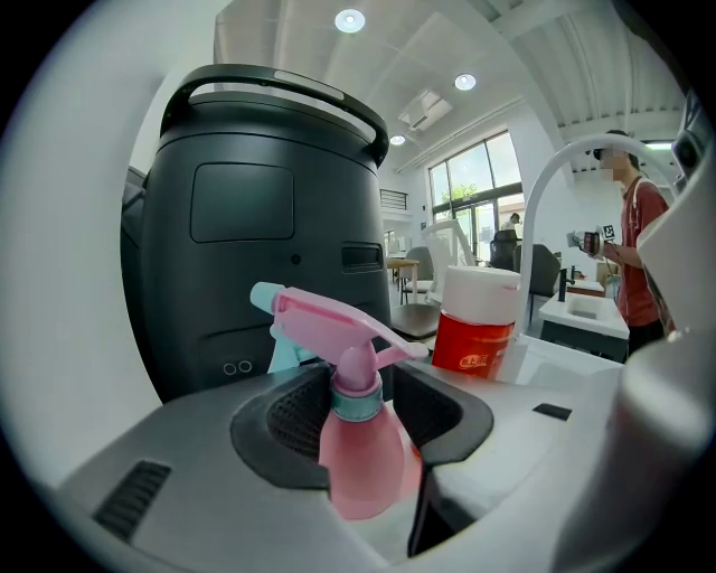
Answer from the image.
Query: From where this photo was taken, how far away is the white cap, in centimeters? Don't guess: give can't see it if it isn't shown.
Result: 9.4 cm.
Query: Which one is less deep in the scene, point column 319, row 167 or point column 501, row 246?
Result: Point column 319, row 167.
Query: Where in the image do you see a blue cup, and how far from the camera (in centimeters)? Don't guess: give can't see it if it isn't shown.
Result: can't see it
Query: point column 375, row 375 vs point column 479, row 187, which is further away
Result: Point column 479, row 187.
